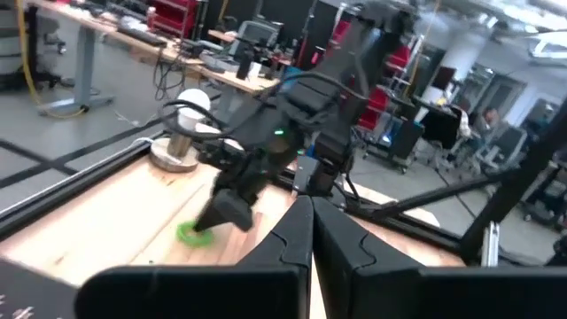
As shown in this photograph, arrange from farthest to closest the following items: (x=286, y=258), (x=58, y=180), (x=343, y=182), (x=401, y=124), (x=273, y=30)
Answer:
(x=401, y=124) > (x=273, y=30) > (x=58, y=180) > (x=343, y=182) > (x=286, y=258)

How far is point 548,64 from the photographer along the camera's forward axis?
3.93 m

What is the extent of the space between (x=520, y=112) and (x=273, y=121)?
16.794 feet

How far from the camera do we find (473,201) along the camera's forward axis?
378.5 cm

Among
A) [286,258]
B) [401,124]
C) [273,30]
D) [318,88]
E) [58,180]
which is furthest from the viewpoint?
[401,124]

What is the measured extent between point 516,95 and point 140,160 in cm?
513.3

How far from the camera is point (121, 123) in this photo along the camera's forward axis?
2.44 metres

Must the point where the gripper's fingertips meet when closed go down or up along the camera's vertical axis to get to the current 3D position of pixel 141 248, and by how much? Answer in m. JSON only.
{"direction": "down", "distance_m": 0.094}

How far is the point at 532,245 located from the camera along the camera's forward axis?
3113 millimetres

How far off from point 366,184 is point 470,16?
3.11m

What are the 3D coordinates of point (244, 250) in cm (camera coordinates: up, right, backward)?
(-13.4, -6.3, -43.5)

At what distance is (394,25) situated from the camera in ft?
1.50

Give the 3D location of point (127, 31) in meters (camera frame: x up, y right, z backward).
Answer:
(0.852, -1.034, -1.852)

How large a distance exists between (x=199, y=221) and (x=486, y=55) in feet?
16.62

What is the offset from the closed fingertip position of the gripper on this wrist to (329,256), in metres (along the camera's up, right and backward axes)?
(-0.006, 0.001, 0.033)

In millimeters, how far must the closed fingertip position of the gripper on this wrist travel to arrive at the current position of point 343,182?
601

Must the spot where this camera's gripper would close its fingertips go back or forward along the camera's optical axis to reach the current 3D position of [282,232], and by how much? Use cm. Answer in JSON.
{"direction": "back", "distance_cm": 3.4}

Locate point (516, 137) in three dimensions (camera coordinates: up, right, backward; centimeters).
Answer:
(29.5, 278.8, -343.7)

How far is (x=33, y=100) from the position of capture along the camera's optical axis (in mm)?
2255

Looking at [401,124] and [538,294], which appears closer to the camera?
[538,294]

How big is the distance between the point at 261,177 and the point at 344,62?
20.7 centimetres

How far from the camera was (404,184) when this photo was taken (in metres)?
3.46

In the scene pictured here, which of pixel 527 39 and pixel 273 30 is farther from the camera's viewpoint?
pixel 527 39

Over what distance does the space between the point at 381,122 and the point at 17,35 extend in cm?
372.6

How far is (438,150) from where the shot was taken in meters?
4.10

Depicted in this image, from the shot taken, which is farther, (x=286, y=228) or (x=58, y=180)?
(x=58, y=180)

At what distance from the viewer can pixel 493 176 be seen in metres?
0.58
